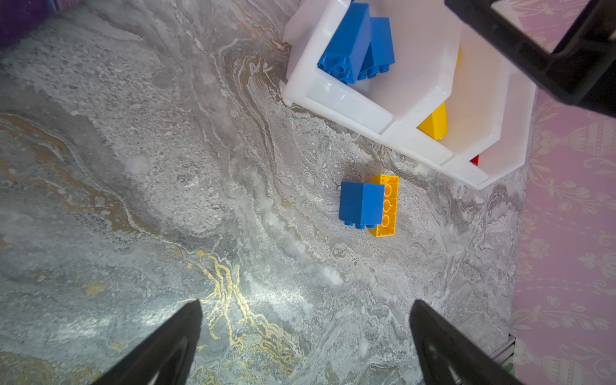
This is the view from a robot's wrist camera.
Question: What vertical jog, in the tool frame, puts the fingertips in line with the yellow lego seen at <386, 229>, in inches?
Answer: down 2.4 inches

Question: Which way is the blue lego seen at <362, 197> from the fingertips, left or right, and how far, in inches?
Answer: right 2.2 inches

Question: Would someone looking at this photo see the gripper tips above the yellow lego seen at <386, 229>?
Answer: no

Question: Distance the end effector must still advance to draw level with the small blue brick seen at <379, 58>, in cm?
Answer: about 16.7 centimeters

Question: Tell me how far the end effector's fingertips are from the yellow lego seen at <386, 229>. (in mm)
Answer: about 177 millimeters

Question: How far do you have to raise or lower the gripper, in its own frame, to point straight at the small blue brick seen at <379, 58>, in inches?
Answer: up 3.9 inches

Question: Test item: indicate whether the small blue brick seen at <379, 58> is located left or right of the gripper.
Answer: right

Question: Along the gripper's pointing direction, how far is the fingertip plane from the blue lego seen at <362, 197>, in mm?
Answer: about 119 millimeters

